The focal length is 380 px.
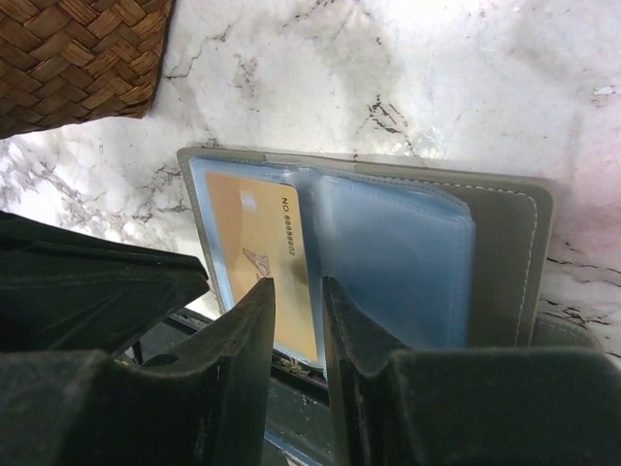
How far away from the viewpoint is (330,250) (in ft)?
0.462

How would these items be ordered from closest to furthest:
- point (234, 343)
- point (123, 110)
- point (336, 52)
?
point (234, 343), point (336, 52), point (123, 110)

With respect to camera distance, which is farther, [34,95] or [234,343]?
[34,95]

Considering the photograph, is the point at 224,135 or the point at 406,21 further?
the point at 224,135

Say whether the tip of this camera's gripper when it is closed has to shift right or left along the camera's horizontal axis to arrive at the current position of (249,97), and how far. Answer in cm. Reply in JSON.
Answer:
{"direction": "left", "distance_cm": 1.9}

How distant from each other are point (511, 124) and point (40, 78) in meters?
0.164

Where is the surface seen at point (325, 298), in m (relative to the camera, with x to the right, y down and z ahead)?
(0.004, 0.021, 0.125)

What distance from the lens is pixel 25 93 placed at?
5.62 inches

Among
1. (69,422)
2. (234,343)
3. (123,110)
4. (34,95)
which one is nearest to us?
(69,422)

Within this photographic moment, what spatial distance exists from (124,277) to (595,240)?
15.7 cm

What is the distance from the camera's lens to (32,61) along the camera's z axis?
137mm

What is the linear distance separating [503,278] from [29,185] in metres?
0.454

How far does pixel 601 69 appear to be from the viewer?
8.2cm

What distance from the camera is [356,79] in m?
0.119

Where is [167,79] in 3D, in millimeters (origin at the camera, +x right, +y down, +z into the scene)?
(-68, -73, 178)

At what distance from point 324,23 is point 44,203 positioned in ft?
1.268

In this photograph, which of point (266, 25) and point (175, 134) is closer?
point (266, 25)

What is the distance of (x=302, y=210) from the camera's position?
0.140 m

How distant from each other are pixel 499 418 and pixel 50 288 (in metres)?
0.151

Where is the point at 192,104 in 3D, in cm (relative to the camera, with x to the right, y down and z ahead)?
(-5.5, -6.0, 17.4)

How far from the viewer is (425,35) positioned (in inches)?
3.99

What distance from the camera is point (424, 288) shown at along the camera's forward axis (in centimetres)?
11.0

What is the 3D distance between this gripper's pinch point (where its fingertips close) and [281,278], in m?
0.017

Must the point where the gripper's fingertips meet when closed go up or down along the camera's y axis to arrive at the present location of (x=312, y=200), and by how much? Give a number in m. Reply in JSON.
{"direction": "up", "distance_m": 0.032}

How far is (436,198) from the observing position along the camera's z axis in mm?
103

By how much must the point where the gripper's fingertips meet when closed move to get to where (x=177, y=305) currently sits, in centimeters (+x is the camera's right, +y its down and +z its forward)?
(-5.6, 1.2, 2.4)

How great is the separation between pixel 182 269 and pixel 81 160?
0.176 m
